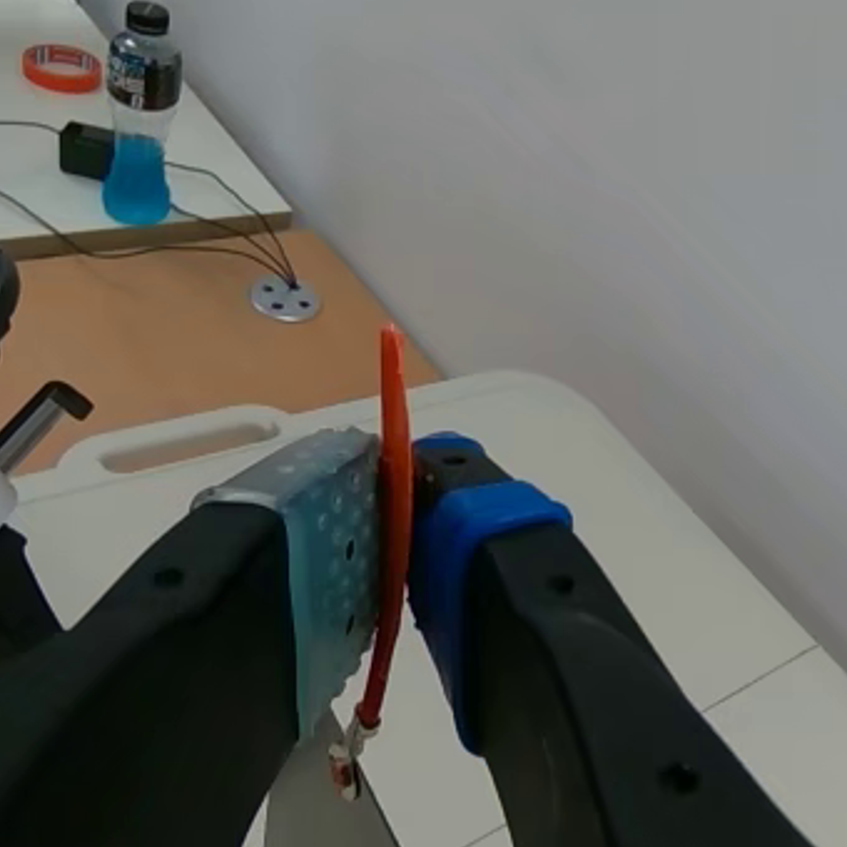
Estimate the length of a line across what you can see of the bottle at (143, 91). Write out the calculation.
Actual span ≈ 22.5 cm
Opposite edges: (138, 223), (147, 4)
Span in the image = √((147 − 138)² + (223 − 4)²) = 219 px
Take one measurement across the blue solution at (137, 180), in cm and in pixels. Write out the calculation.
Actual span ≈ 9.0 cm
Opposite edges: (137, 135), (137, 222)
Span in the image = 222 − 135 = 87 px
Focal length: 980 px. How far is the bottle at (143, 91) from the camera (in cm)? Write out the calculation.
Depth = focal length × actual span ÷ span in the image = 980 × 22.5 ÷ 219 = 100.7 cm
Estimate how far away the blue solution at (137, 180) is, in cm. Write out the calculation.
Depth = focal length × actual span ÷ span in the image = 980 × 9.0 ÷ 87 = 101.4 cm
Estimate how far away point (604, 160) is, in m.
0.77
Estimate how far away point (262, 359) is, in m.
0.95
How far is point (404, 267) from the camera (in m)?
1.03
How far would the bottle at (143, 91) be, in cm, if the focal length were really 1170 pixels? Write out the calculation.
Depth = focal length × actual span ÷ span in the image = 1170 × 22.5 ÷ 219 = 120.2 cm
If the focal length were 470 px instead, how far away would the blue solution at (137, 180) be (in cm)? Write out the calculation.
Depth = focal length × actual span ÷ span in the image = 470 × 9.0 ÷ 87 = 48.6 cm
